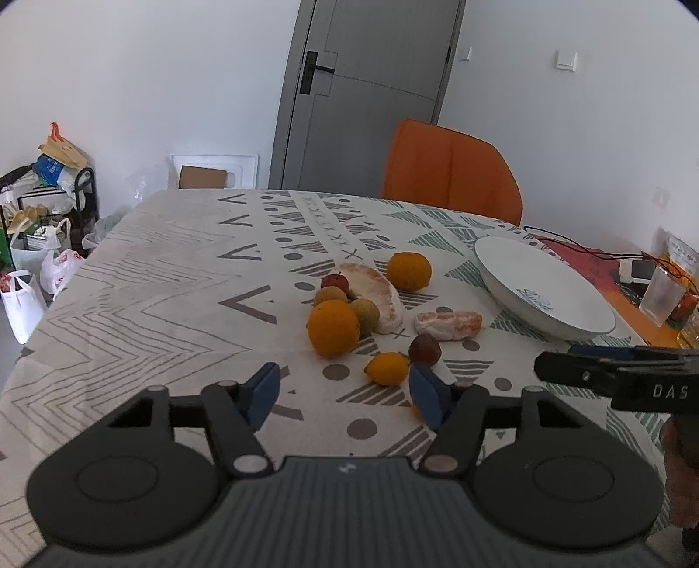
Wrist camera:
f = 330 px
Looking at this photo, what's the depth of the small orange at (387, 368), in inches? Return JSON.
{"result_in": 8.0}
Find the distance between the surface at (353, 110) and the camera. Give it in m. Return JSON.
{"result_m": 1.509}
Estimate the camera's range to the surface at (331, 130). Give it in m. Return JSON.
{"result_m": 1.545}
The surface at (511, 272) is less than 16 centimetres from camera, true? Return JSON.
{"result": false}
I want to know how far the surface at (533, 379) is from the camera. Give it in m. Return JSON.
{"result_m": 0.238}
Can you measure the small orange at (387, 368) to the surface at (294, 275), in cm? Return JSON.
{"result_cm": 13.2}
